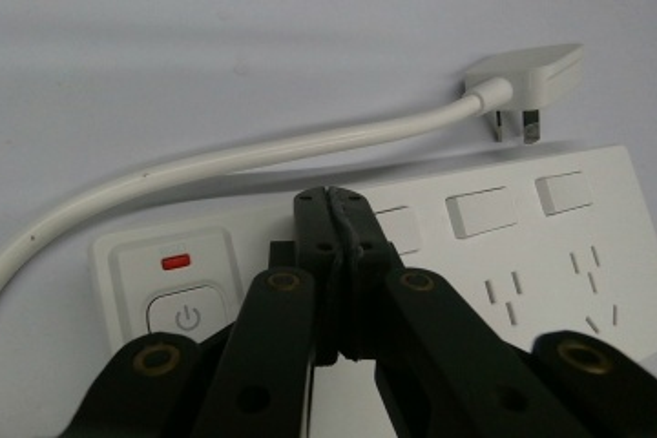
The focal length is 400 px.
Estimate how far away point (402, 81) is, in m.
0.166
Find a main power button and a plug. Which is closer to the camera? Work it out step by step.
Main power button: pixel (187, 312), depth ≈ 9.5 cm
Plug: pixel (539, 68), depth ≈ 14.4 cm
Depths: 9.5 < 14.4
Closer: main power button
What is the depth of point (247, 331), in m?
0.061
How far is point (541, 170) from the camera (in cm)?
15.1
